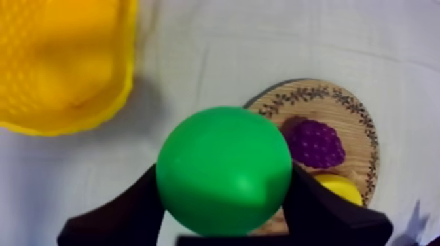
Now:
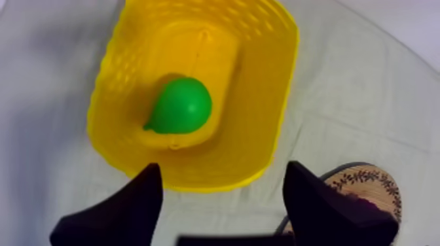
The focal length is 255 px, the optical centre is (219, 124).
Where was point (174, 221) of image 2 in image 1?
[97, 181]
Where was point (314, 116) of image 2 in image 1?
[221, 37]
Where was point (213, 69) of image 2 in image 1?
[96, 21]
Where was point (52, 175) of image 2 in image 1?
out of view
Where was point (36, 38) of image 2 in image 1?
out of view
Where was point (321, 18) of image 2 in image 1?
out of view
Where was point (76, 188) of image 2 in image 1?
[12, 169]
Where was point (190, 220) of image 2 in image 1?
[111, 177]
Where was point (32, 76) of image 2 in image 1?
out of view
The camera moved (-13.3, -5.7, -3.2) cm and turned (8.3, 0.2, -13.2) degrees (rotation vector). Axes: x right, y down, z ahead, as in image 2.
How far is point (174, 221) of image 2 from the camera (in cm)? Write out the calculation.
Same point in image 1: (97, 181)
Lens distortion: too large to triangulate
Estimated depth ≈ 35.3 cm
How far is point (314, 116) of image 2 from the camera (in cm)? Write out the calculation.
Same point in image 1: (221, 37)
Lens distortion: too large to triangulate
Estimated depth ≈ 39.9 cm
